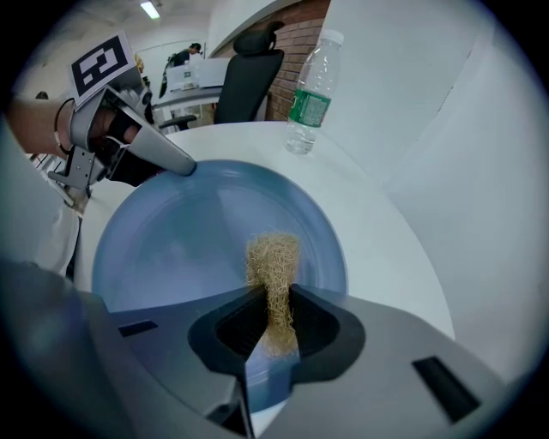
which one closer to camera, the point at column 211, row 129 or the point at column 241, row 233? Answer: The point at column 241, row 233.
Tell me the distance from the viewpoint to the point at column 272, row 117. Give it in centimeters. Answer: 84.5 centimeters.
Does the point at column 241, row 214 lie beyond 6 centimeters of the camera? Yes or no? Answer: Yes.
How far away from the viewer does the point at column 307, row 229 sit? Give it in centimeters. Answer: 13.7 centimeters.
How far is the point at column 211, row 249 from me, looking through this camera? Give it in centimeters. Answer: 12.7 centimeters.
